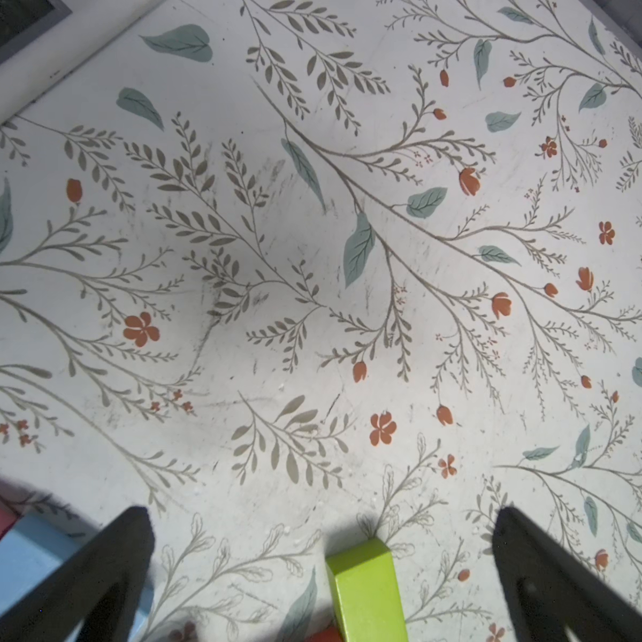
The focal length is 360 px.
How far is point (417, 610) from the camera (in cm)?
18.9
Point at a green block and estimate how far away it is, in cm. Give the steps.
Location: (362, 589)
Opposite edges: (333, 601), (398, 588)
Span in the image = √((398 - 333)² + (601 - 588)²) = 66 px
Real span ≈ 3.2 cm
Distance from the camera = focal length · real span / span in the image = 360 · 3.2 / 66 = 17.5 cm
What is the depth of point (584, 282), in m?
0.245
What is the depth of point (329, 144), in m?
0.198
